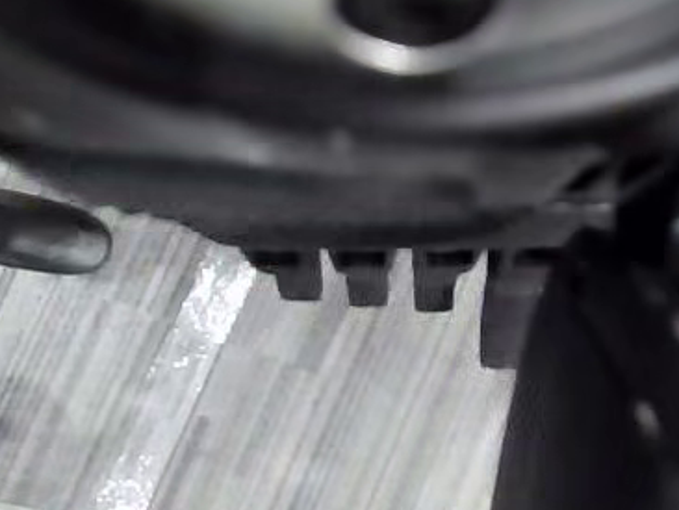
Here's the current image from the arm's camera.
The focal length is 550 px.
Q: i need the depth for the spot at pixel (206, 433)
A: 0.606m
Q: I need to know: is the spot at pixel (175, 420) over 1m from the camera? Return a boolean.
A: false
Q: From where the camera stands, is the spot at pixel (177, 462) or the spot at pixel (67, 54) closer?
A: the spot at pixel (67, 54)
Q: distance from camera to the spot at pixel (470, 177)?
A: 0.051m
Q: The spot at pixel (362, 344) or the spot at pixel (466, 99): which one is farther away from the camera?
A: the spot at pixel (362, 344)
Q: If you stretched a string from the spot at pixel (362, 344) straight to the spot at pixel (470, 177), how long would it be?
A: 0.596m
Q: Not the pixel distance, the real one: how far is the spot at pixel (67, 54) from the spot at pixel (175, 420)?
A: 0.606m
